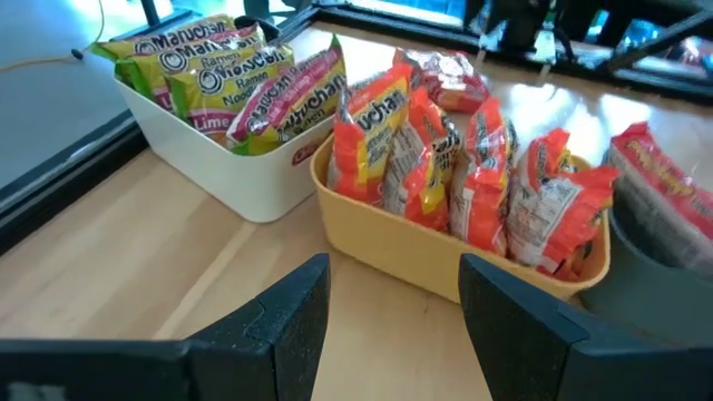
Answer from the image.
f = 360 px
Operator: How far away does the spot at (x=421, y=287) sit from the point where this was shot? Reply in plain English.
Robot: 28.7 cm from the camera.
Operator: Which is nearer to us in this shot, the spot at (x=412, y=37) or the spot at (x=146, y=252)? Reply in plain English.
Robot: Looks like the spot at (x=146, y=252).
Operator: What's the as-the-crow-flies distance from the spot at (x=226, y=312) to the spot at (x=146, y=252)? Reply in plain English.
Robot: It's about 9.0 cm.
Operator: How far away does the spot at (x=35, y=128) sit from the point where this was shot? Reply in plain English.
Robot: It's about 175.5 cm away.
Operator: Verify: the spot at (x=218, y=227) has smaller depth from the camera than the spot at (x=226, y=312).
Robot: no
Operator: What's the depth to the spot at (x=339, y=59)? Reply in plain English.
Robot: 29.1 cm.
